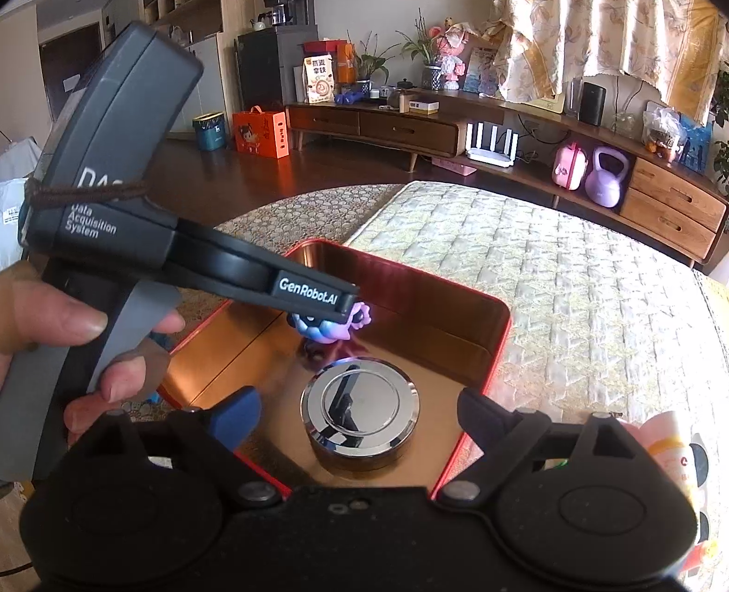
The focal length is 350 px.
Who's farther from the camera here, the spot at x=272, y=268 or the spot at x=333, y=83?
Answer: the spot at x=333, y=83
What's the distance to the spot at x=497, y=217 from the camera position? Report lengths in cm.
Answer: 43.6 cm
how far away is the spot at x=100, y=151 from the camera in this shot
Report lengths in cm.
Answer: 6.9 cm
